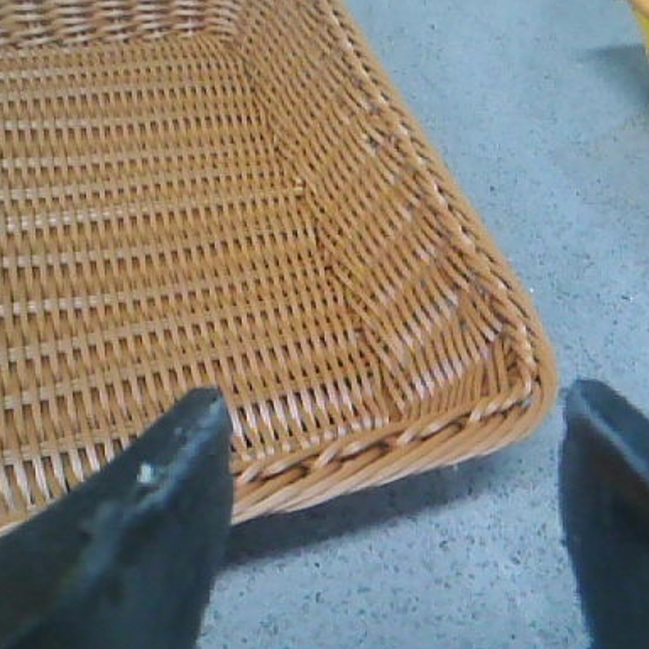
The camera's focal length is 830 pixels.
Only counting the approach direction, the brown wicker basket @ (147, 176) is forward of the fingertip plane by 26.0 cm.
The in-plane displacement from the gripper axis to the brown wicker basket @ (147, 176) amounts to 10.5 cm to the left and 2.9 cm down.
